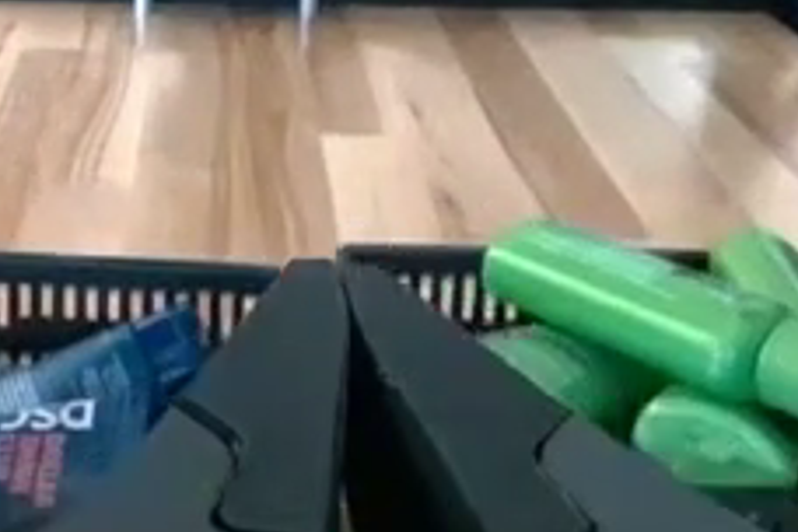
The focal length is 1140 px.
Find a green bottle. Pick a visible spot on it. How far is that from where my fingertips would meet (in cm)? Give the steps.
Where the fingertips would meet: pixel (336, 340), depth ≈ 11.0 cm
Green bottle: pixel (624, 302), depth ≈ 30.1 cm
Forward = object depth − fingertip depth = 30.1 − 11.0 = 19.1 cm
Right of the fingertips ≈ 9.4 cm
Down from the fingertips ≈ 2.4 cm
Total distance = √(forward² + right² + down²) = √(19.1² + 9.4² + 2.4²) = 21.4 cm
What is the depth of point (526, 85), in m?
0.645
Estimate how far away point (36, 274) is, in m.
0.354
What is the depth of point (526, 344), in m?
0.315
